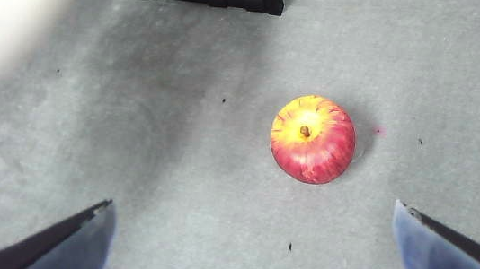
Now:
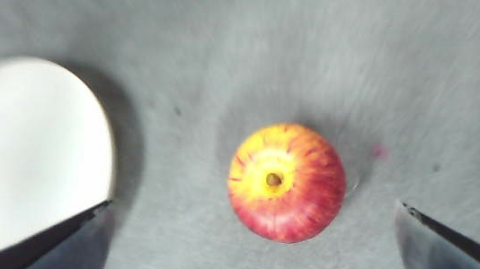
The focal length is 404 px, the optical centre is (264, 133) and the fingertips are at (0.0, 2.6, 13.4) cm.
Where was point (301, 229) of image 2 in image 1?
[325, 163]
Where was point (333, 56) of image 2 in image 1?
[345, 63]
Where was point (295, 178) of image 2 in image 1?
[321, 128]
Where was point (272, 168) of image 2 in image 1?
[305, 121]
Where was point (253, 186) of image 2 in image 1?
[290, 134]
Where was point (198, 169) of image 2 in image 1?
[238, 141]
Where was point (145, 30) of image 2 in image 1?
[199, 42]
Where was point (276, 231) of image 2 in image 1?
[307, 164]
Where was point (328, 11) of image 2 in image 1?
[342, 32]
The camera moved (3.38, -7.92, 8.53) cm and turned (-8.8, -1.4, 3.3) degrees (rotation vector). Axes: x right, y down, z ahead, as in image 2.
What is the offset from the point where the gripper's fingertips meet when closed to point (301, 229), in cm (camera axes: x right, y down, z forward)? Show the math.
In image 1: (325, 163)
Lens distortion: small
With the camera's turn undone = (325, 163) rotated by (8.8, 1.4, -3.3) degrees = (335, 97)
Disparity in y = 97 - 229 = -132 px
Pixels from centre = 97 - 133 = -36 px
Depth = (focal length * move down - pixels from centre * move ahead) / disparity = (404 * (-7.92) - (-36) * 8.53) / (-132) = (-3199.68 - (-307.08)) / (-132) = -2892.6 / (-132) = 21.9 cm
Right of the camera = (x - centre x) * depth / focal length = (301 - 264) * 21.9 / 404 = 2.0 cm
Down from the camera = (y - centre y) * depth / focal length = (229 - 133) * 21.9 / 404 = 5.2 cm
Offset = (right, down, depth) - fingertips = (2.0, 5.2, 21.9) - (0.0, 2.6, 13.4) = (2.0, 2.6, 8.5) cm
Between the fingers? no
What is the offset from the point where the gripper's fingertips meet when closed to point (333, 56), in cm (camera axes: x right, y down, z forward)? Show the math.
In image 1: (345, 63)
Lens distortion: small
With the camera's turn undone = (345, 63) rotated by (8.8, 1.4, -3.3) degrees = (353, -9)
Disparity in y = -9 - 56 = -65 px
Pixels from centre = -9 - 133 = -142 px
Depth = (focal length * move down - pixels from centre * move ahead) / disparity = (404 * (-7.92) - (-142) * 8.53) / (-65) = (-3199.68 - (-1211.26)) / (-65) = -1988.42 / (-65) = 30.6 cm
Right of the camera = (x - centre x) * depth / focal length = (333 - 264) * 30.6 / 404 = 5.2 cm
Down from the camera = (y - centre y) * depth / focal length = (56 - 133) * 30.6 / 404 = -5.8 cm
Offset = (right, down, depth) - fingertips = (5.2, -5.8, 30.6) - (0.0, 2.6, 13.4) = (5.2, -8.4, 17.2) cm
Between the fingers? no
